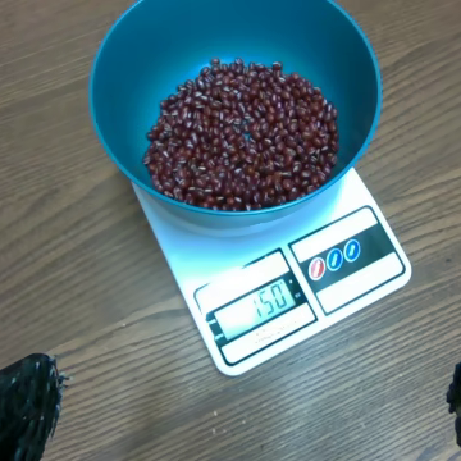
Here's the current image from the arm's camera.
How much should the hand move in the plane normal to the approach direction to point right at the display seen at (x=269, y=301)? Move the gripper 0.2 in right and 3.8 in down.
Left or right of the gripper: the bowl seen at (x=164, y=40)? Left for the bowl seen at (x=164, y=40).
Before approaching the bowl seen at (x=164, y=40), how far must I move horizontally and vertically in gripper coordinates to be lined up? The in-plane displacement from the gripper axis to the bowl seen at (x=164, y=40) amounts to 2.6 in left and 2.6 in up.
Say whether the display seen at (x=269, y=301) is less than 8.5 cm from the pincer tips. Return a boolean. false
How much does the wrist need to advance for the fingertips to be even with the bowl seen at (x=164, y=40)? About 9.5 in, forward only.
